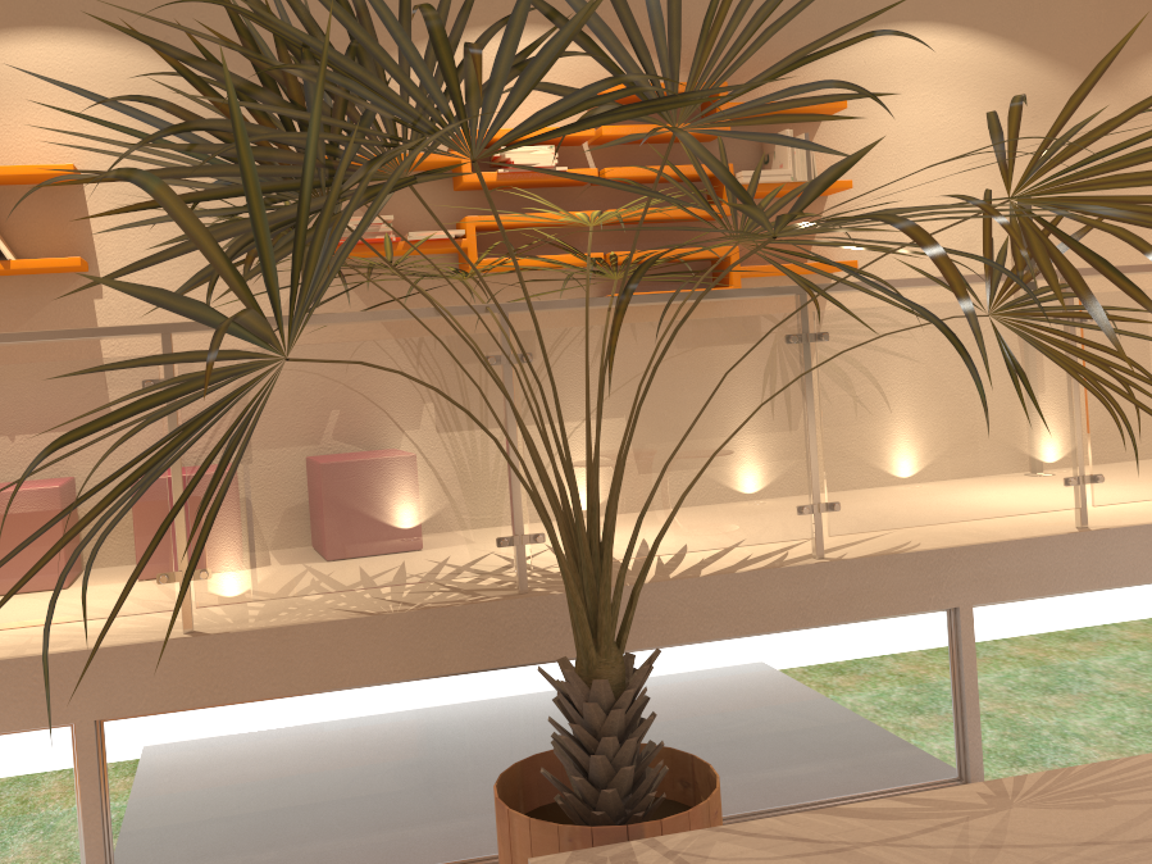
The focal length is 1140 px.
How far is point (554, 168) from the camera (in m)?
4.82
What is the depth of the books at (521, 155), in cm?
481.4
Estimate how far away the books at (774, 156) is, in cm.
507.5
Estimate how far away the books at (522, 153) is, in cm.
482.7
